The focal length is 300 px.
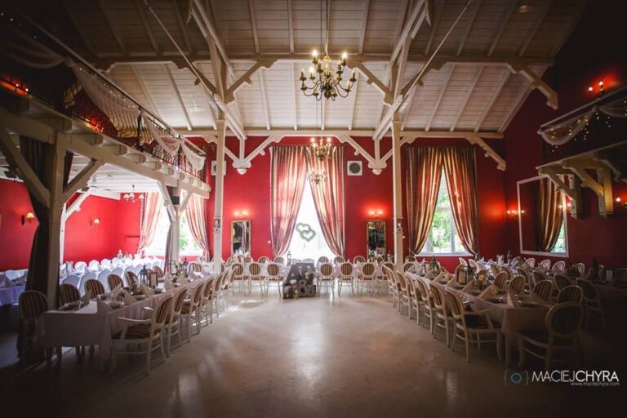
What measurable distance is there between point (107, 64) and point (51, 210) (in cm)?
636

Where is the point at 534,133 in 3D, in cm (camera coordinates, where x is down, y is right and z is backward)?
(-255, 746, -998)

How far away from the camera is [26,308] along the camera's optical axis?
406 centimetres

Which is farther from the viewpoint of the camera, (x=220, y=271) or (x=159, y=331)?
(x=220, y=271)

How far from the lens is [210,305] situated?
616cm

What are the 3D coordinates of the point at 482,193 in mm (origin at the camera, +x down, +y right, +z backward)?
(-629, 6657, -11672)

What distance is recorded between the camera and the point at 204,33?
7.39 metres

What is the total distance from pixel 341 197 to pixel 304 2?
21.2 ft

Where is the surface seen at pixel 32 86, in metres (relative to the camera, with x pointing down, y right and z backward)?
(-1.99, -4.59, -4.82)

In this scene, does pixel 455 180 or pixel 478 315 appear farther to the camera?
pixel 455 180

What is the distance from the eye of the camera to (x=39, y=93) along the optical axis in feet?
15.5

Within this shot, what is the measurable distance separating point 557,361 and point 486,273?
337 centimetres

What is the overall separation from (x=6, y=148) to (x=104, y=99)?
1.84 m

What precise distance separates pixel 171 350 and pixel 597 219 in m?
10.2

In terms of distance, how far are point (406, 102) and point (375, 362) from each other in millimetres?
7288

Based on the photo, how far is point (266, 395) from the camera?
3.25 m

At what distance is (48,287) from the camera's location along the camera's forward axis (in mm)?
4277

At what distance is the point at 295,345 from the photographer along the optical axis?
4.74m

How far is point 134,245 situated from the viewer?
472 inches

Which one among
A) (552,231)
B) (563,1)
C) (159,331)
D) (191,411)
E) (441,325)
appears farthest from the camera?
(552,231)

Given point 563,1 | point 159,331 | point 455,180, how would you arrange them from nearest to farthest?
point 159,331 < point 563,1 < point 455,180

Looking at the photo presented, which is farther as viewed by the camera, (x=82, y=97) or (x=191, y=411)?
(x=82, y=97)

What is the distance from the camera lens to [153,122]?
7.00m
